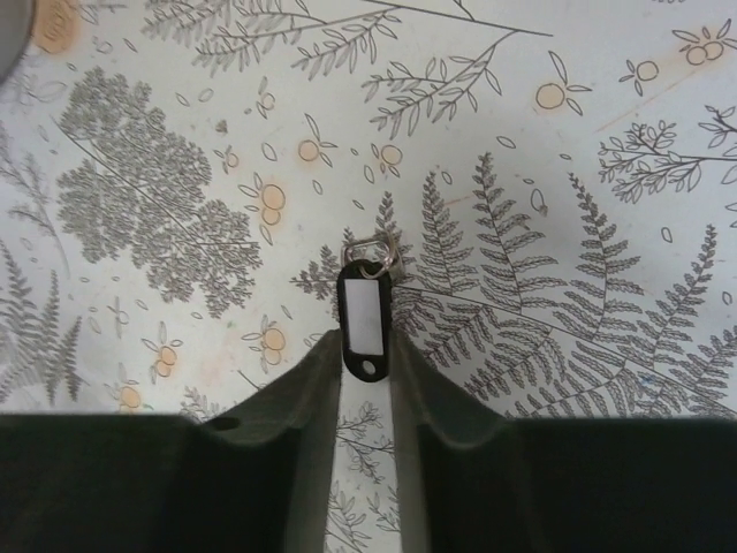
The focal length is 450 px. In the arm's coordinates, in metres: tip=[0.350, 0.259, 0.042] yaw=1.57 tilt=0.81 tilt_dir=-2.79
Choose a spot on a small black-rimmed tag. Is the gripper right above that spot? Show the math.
Small black-rimmed tag: pixel (354, 360)
Where the gripper would land: (387, 324)
Offset right in the picture: about -0.014 m
Offset up in the picture: about -0.015 m
Picture right, in the arm's axes = (cos(yaw), sin(yaw)) = (cos(1.57), sin(1.57)) = (0.001, 1.000)
Picture up, in the arm's axes = (-sin(yaw), cos(yaw)) = (-1.000, 0.001)
Move = offset right * picture right + offset up * picture up = -0.014 * (0.001, 1.000) + (-0.015) * (-1.000, 0.001) = (0.015, -0.014) m
Target = tip + move = (0.350, 0.259) + (0.015, -0.014) = (0.365, 0.245) m
Length of the move = sqrt(0.015^2 + (-0.014)^2) = 0.021 m
Lined up (within 0.02 m)? 0.021 >= 0.02, so no
